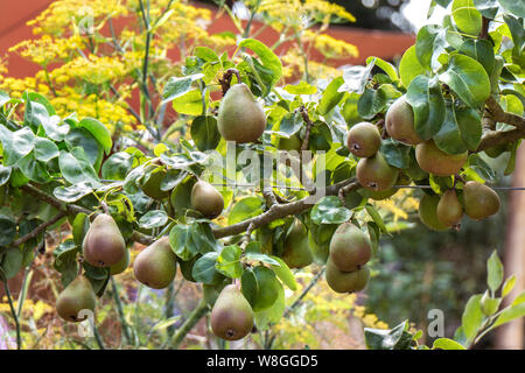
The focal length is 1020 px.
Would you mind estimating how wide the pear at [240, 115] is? Around 0.2 feet
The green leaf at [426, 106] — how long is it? Around 0.3 feet
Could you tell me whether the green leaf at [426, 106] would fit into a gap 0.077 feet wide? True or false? False
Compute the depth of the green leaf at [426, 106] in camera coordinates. Around 4.4 feet
